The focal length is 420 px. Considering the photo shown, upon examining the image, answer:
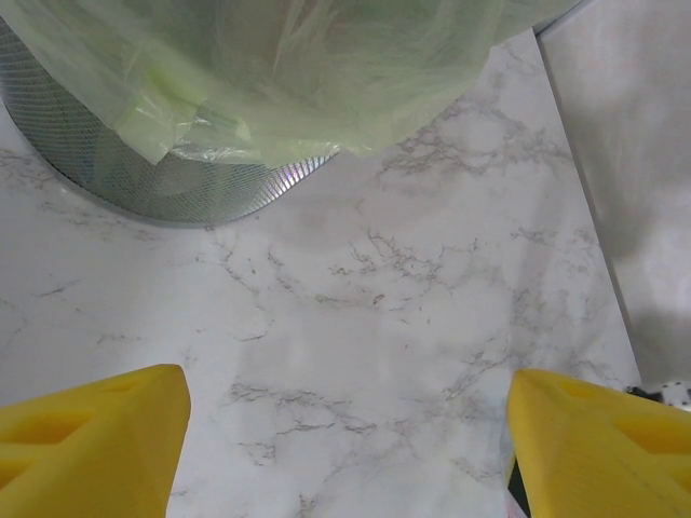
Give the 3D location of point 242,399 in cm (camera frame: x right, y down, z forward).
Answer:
(-7.1, 10.0, 29.4)

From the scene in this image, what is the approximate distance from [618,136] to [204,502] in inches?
28.07

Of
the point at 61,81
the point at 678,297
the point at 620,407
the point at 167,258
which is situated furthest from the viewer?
the point at 678,297

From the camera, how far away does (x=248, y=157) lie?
172mm

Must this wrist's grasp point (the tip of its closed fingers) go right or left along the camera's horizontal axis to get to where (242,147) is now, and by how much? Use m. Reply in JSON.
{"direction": "left", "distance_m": 0.041}

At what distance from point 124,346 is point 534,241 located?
466 mm

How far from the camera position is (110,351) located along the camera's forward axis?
10.24 inches

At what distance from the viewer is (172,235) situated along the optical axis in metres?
0.30

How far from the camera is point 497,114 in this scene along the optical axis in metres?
0.56

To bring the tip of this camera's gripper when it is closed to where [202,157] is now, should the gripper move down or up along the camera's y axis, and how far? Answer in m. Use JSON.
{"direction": "up", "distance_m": 0.069}

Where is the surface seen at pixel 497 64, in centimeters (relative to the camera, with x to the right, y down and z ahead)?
(21.5, -27.1, 58.9)

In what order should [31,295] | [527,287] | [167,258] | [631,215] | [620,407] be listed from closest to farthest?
[620,407] → [31,295] → [167,258] → [527,287] → [631,215]

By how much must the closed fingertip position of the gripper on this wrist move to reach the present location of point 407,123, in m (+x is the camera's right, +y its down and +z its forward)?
(0.024, -0.082, 0.069)

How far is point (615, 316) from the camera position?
1.912 feet

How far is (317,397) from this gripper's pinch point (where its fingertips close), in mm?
243

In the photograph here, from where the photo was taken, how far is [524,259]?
0.51m

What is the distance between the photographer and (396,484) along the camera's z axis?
0.34 m

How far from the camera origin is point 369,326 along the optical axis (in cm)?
36.5

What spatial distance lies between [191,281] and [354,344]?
0.461 ft

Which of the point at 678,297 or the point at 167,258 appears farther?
the point at 678,297

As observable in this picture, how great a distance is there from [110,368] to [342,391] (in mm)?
167

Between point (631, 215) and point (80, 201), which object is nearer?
point (80, 201)

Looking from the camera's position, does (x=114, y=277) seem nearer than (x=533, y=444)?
No

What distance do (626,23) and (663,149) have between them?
197 millimetres

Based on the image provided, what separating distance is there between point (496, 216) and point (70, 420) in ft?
1.60

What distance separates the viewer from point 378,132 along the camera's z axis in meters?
0.15

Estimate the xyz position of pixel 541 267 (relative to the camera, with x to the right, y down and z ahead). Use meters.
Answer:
(0.244, 0.012, 0.520)
